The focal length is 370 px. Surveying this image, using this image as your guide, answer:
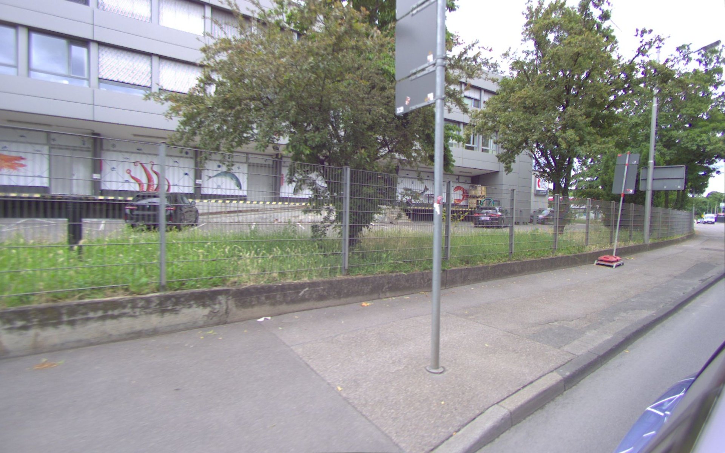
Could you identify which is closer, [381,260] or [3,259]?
[3,259]

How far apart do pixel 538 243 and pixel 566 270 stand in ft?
3.90

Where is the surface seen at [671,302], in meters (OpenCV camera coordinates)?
(5.80, 1.43, 6.91)

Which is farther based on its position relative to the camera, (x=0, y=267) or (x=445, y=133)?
(x=0, y=267)

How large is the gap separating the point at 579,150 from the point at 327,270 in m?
11.0

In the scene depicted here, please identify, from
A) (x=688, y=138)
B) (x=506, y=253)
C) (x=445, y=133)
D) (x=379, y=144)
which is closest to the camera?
(x=445, y=133)

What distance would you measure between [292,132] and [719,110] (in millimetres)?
33683

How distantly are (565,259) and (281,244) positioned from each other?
316 inches

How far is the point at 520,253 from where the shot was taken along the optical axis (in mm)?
9542

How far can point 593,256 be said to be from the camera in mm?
11667

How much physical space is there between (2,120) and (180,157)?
7.55m

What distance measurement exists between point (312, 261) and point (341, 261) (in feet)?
1.57

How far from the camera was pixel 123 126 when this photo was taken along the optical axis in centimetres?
1844

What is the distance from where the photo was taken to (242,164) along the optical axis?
77.9ft

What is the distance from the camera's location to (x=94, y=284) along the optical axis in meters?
3.83

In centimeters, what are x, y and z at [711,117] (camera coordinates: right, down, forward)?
(2434, -690, 2581)

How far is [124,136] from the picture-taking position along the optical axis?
20.1 m

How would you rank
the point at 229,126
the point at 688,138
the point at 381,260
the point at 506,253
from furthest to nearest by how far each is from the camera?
the point at 688,138 > the point at 506,253 > the point at 381,260 > the point at 229,126

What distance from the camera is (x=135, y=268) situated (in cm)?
392

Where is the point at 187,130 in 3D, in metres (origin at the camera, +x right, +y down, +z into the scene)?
(-2.89, -1.49, 6.36)

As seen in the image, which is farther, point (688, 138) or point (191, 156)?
point (688, 138)

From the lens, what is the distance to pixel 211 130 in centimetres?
584

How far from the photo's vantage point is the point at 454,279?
709cm
